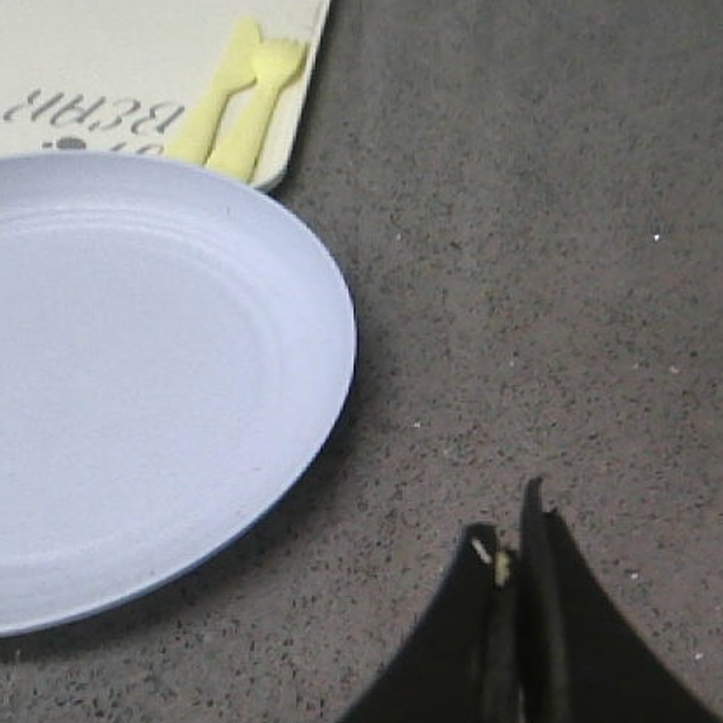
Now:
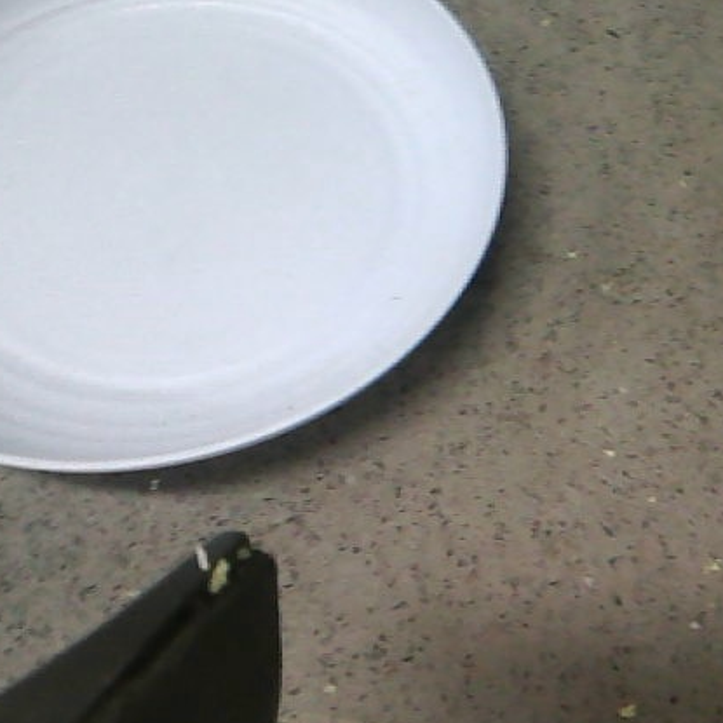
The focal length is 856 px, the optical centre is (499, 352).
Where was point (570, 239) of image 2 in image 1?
[416, 412]
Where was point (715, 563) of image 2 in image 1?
hidden
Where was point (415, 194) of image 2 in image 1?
[278, 379]
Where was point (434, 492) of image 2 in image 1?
[287, 643]
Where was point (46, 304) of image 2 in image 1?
out of view
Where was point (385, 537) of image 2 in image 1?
[239, 689]
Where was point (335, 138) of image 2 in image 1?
[208, 335]
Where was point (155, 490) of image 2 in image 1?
[18, 659]
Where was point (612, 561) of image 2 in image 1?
hidden
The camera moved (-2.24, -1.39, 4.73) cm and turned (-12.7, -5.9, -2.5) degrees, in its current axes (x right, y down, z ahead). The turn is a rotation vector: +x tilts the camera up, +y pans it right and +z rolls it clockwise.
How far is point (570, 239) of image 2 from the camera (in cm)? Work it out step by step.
In image 1: (416, 412)
Lens distortion: small
Corrected for the turn = (416, 412) rotated by (12.7, 5.9, 2.5) degrees = (506, 219)
Disparity in x = 506 - 570 = -64 px
Pixels from centre = 506 - 499 = 7 px
Depth = (focal length * move right - pixels from centre * move ahead) / disparity = (856 * (-2.24) - 7 * 4.73) / (-64) = (-1917.44 - 33.11) / (-64) = -1950.55 / (-64) = 30.5 cm
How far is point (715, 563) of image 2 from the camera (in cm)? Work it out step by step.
In image 1: hidden, so can't triangulate
Depth by eye ~ 24.9 cm
